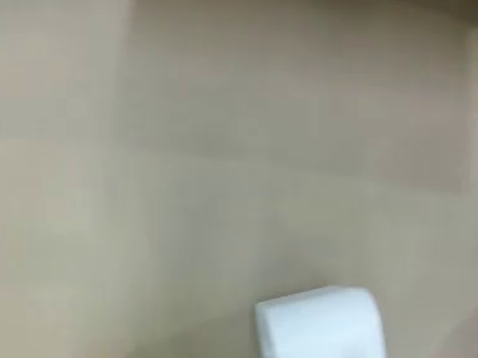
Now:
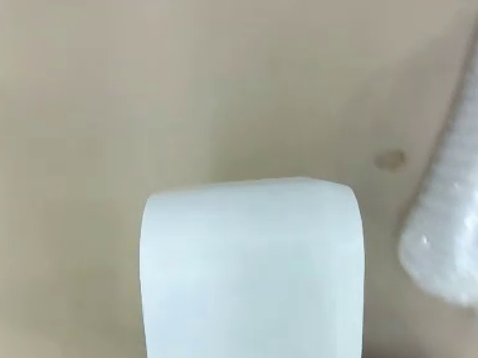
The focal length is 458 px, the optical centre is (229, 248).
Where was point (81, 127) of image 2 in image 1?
out of view
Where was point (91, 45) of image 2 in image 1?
[170, 299]
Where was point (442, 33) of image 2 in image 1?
[474, 310]
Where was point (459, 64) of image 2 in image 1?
out of view
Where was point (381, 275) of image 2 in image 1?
out of view
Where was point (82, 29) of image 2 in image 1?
[163, 280]
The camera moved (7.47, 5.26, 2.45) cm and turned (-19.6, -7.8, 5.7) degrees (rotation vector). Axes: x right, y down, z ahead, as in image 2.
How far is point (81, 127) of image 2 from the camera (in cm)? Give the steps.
In image 1: out of view, so can't triangulate
Estimated depth ≈ 23.4 cm
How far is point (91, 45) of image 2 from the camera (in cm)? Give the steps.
In image 1: (170, 299)
Lens distortion: too large to triangulate
Estimated depth ≈ 22.2 cm
